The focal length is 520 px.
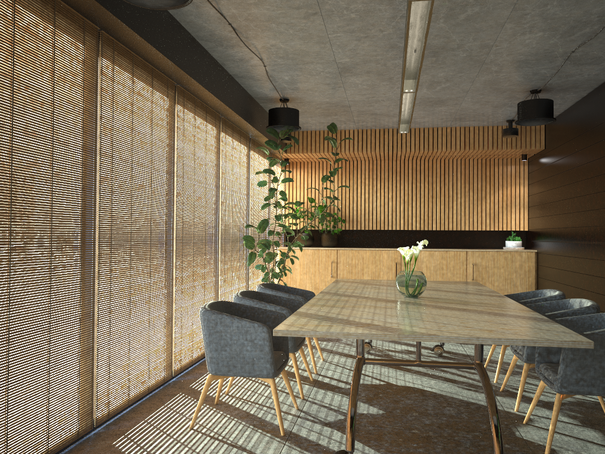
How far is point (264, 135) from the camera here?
8.25 metres

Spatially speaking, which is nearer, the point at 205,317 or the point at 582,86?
the point at 205,317

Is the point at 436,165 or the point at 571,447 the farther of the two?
the point at 436,165

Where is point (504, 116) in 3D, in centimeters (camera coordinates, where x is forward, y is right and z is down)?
(861, 332, -182)

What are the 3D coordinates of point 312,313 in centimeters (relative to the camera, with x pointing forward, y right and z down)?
(387, 8, 64)

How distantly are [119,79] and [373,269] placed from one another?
6868 mm

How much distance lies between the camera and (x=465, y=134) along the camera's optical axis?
9436mm

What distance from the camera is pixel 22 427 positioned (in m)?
3.19

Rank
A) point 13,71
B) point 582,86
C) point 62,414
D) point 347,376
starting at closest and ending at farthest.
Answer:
point 13,71
point 62,414
point 347,376
point 582,86

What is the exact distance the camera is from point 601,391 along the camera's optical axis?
3.59 metres

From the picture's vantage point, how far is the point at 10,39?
10.1ft

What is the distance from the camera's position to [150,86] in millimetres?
4872

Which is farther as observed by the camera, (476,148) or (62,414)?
(476,148)

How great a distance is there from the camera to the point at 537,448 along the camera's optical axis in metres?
3.72

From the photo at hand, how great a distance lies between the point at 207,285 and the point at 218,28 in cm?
298

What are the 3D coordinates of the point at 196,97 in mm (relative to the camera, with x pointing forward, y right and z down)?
(5977, -1210, -1473)

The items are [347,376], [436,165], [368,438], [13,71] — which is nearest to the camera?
[13,71]

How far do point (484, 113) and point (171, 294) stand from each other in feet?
19.0

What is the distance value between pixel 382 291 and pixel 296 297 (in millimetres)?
950

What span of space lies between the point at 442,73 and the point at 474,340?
4.29 m

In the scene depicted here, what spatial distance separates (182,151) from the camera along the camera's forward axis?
5.63 meters

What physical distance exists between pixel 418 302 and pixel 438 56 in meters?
2.88

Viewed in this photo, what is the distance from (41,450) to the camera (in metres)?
3.36
